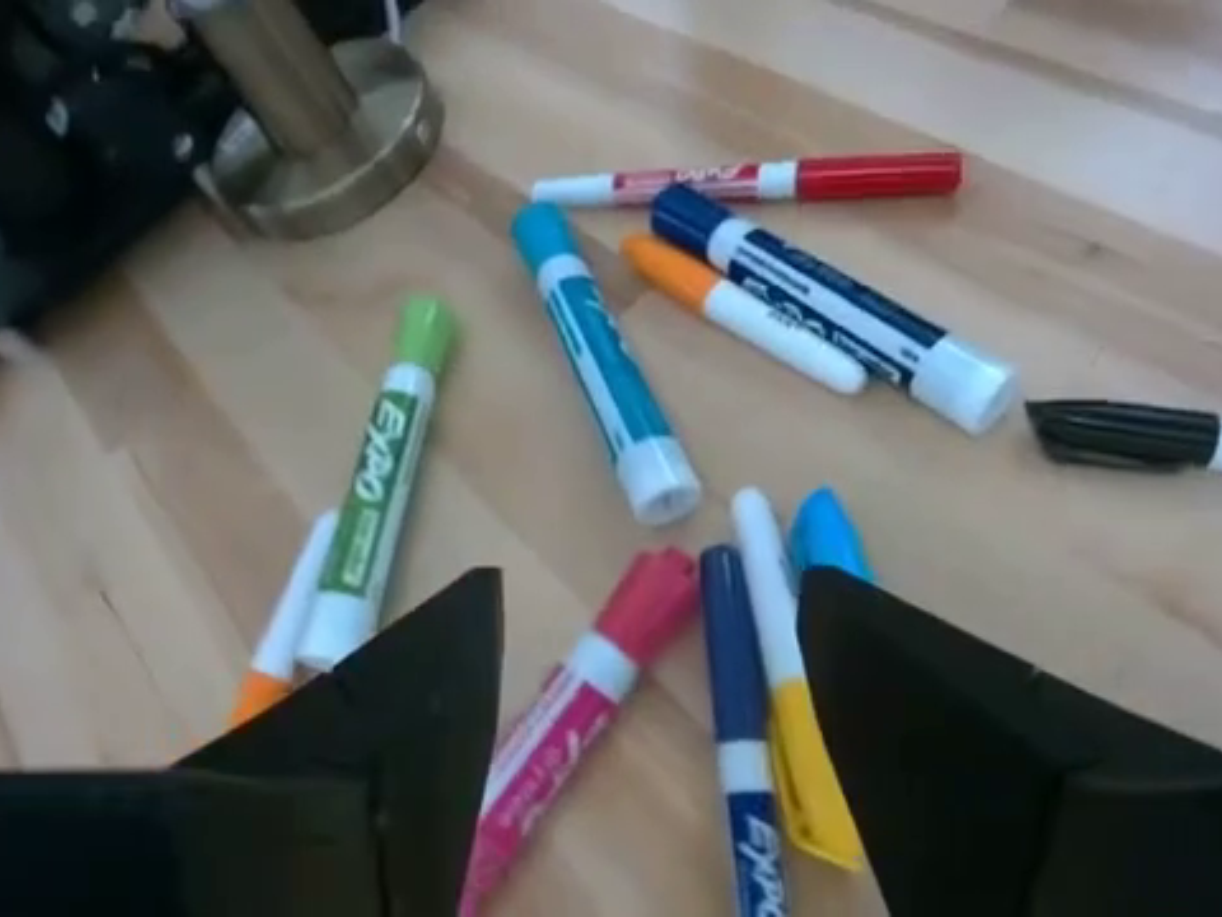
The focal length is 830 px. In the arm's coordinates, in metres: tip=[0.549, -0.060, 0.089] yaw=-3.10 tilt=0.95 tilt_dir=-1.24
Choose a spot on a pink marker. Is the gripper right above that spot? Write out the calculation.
Pink marker: pixel (647, 612)
Spot straight below the gripper: (779, 743)
Offset right in the picture ~ -0.026 m
Offset up in the picture ~ 0.031 m
Picture right, in the arm's axes = (cos(yaw), sin(yaw)) = (cos(-3.10), sin(-3.10)) = (-0.999, -0.042)
Picture up, in the arm's axes = (-sin(yaw), cos(yaw)) = (0.042, -0.999)
Move = offset right * picture right + offset up * picture up = -0.026 * (-0.999, -0.042) + 0.031 * (0.042, -0.999) = (0.027, -0.030) m
Goal = tip + move = (0.549, -0.060) + (0.027, -0.030) = (0.576, -0.090) m
Length of the move = sqrt(0.027**2 + (-0.030)**2) = 0.040 m
Lined up (within 0.02 m)? 0.040 >= 0.02, so no
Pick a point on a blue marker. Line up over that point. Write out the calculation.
Blue marker: pixel (660, 482)
Spot straight below the gripper: (779, 743)
Offset right in the picture ~ -0.020 m
Offset up in the picture ~ 0.063 m
Picture right, in the arm's axes = (cos(yaw), sin(yaw)) = (cos(-3.10), sin(-3.10)) = (-0.999, -0.042)
Picture up, in the arm's axes = (-sin(yaw), cos(yaw)) = (0.042, -0.999)
Move = offset right * picture right + offset up * picture up = -0.020 * (-0.999, -0.042) + 0.063 * (0.042, -0.999) = (0.023, -0.062) m
Goal = tip + move = (0.549, -0.060) + (0.023, -0.062) = (0.572, -0.122) m
Length of the move = sqrt(0.023**2 + (-0.062)**2) = 0.066 m
Lined up before moving (within 0.02 m)? 0.066 >= 0.02, so no
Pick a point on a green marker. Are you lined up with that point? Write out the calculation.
Green marker: pixel (342, 625)
Spot straight below the gripper: (779, 743)
Offset right in the picture ~ -0.107 m
Offset up in the picture ~ 0.035 m
Picture right, in the arm's axes = (cos(yaw), sin(yaw)) = (cos(-3.10), sin(-3.10)) = (-0.999, -0.042)
Picture up, in the arm's axes = (-sin(yaw), cos(yaw)) = (0.042, -0.999)
Move = offset right * picture right + offset up * picture up = -0.107 * (-0.999, -0.042) + 0.035 * (0.042, -0.999) = (0.108, -0.030) m
Goal = tip + move = (0.549, -0.060) + (0.108, -0.030) = (0.657, -0.090) m
Length of the move = sqrt(0.108**2 + (-0.030)**2) = 0.112 m
Lined up (within 0.02 m)? 0.112 >= 0.02, so no
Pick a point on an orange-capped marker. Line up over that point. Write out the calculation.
Orange-capped marker: pixel (777, 332)
Spot straight below the gripper: (779, 743)
Offset right in the picture ~ 0.013 m
Offset up in the picture ~ 0.108 m
Picture right, in the arm's axes = (cos(yaw), sin(yaw)) = (cos(-3.10), sin(-3.10)) = (-0.999, -0.042)
Picture up, in the arm's axes = (-sin(yaw), cos(yaw)) = (0.042, -0.999)
Move = offset right * picture right + offset up * picture up = 0.013 * (-0.999, -0.042) + 0.108 * (0.042, -0.999) = (-0.008, -0.108) m
Goal = tip + move = (0.549, -0.060) + (-0.008, -0.108) = (0.541, -0.168) m
Length of the move = sqrt((-0.008)**2 + (-0.108)**2) = 0.108 m
Lined up before moving (within 0.02 m)? 0.108 >= 0.02, so no
